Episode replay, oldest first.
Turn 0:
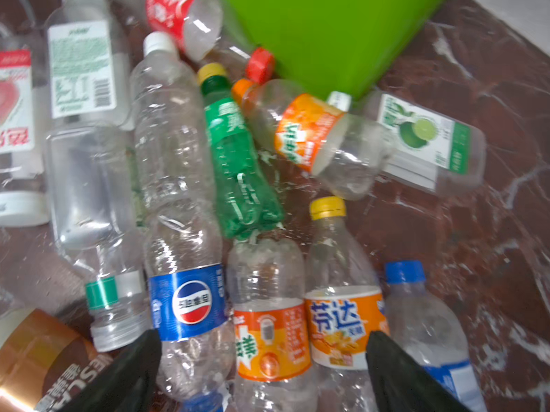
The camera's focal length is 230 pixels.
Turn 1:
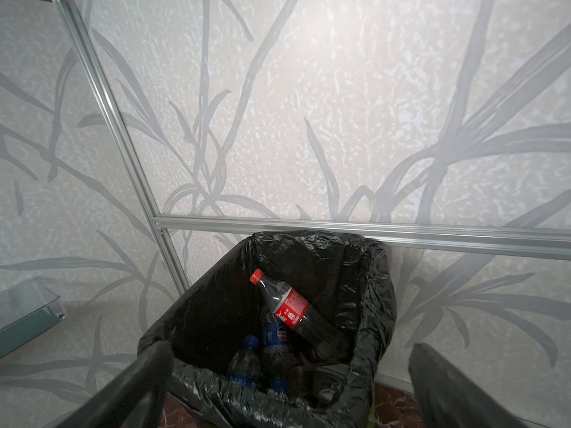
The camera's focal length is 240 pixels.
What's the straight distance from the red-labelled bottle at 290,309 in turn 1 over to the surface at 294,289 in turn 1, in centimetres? 5.2
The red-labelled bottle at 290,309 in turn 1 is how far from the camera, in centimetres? 48.1
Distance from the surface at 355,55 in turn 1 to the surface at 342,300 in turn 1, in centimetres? 40.7
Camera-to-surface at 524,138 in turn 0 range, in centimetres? 30.5
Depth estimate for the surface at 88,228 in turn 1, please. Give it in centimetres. 64.3
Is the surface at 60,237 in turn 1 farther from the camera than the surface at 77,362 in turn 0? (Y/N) Y.
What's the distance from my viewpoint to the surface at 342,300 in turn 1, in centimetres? 48.1
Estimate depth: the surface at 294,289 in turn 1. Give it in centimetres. 52.6
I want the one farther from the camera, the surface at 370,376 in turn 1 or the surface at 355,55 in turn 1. surface at 355,55 in turn 1
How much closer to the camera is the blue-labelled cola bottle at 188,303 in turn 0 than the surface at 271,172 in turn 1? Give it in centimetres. 37.7
